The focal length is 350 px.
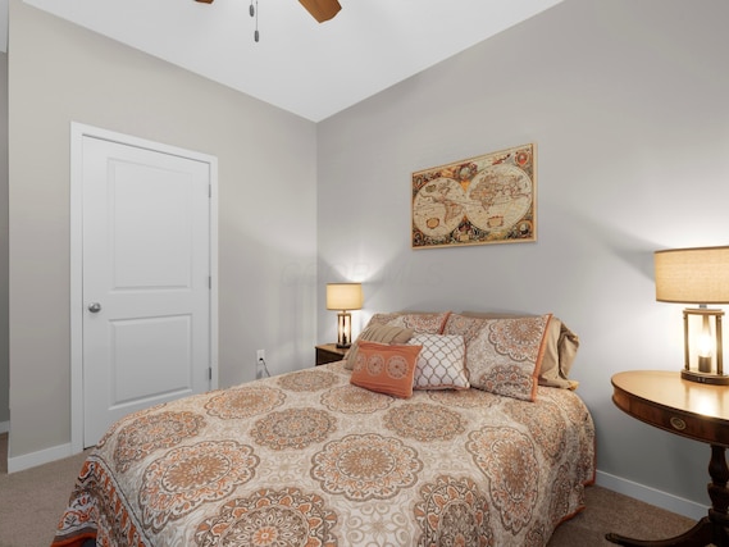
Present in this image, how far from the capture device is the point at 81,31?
7.60 feet

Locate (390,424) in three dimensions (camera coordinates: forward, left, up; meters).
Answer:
(1.40, -0.10, -0.60)

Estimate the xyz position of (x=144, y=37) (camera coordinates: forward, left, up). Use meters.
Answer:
(2.44, 1.53, 1.64)

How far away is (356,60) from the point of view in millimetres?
2675

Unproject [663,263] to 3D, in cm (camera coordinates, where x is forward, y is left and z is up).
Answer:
(154, -129, 4)

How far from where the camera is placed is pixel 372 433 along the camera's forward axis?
1.32 metres

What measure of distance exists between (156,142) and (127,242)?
79 cm

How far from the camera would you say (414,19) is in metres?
2.25

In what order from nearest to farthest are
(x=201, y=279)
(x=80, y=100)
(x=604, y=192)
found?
(x=604, y=192), (x=80, y=100), (x=201, y=279)

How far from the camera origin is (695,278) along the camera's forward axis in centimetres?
144

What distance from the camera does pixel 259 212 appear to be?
3.29m

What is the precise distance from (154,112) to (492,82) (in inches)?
97.1

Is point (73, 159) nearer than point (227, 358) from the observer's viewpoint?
Yes

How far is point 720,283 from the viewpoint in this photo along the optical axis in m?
1.39

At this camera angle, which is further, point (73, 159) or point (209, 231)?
point (209, 231)

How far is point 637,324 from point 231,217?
2.98 metres

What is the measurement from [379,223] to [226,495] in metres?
2.46

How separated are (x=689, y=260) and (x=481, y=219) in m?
1.15

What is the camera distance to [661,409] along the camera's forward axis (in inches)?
51.3

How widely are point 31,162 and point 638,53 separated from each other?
3517 millimetres

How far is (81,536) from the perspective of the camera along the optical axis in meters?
1.33

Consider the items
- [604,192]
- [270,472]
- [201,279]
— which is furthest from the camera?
[201,279]

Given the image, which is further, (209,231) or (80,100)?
(209,231)
